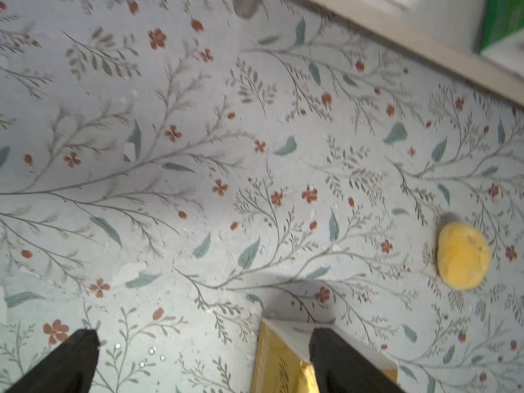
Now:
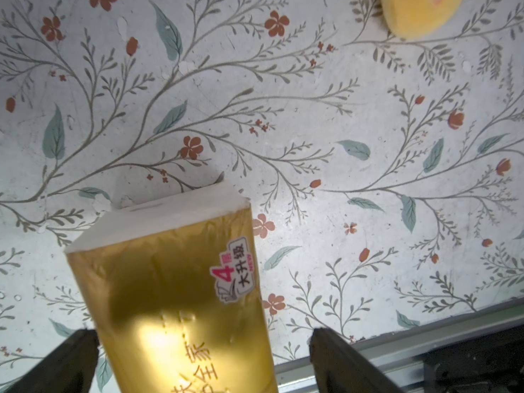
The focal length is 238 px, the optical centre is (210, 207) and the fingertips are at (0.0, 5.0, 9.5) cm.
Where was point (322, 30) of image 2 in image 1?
[407, 258]
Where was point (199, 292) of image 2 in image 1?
out of view
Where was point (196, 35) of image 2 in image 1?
[347, 234]
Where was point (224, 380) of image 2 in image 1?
out of view
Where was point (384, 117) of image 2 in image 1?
[427, 319]
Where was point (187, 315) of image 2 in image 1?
out of view
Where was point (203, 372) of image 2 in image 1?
out of view
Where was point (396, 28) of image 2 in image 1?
[445, 277]
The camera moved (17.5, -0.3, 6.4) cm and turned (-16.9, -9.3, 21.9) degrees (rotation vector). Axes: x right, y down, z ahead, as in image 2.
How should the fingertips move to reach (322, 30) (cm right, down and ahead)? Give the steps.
Match in image 1: (407, 258)
Lens distortion: small
With the camera's turn undone = (407, 258) rotated by (16.9, 9.3, -21.9) degrees = (482, 90)
Disparity in x = 482 - 322 = 160 px
Pixels from centre = 482 - 210 = 272 px
Depth = (focal length * move right - pixels from centre * move ahead) / disparity = (238 * 17.5 - 272 * 6.4) / 160 = (4165 - 1740.8) / 160 = 2424.2 / 160 = 15.2 cm
Right of the camera ≈ 7.2 cm
Down from the camera ≈ -10.7 cm
From the fingertips = (right, down, depth) - fingertips = (7.2, -10.7, 15.2) - (0.0, 5.0, 9.5) = (7.2, -15.7, 5.7) cm
Between the fingers? no
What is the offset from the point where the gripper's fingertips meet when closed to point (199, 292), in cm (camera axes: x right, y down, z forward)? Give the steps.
Match in image 1: out of view, so can't triangulate
Estimated depth ≈ 10.0 cm
Right of the camera ≈ -0.5 cm
Down from the camera ≈ 3.4 cm
From the fingertips = (right, down, depth) - fingertips = (-0.5, 3.4, 10.0) - (0.0, 5.0, 9.5) = (-0.5, -1.6, 0.5) cm
Between the fingers? maybe
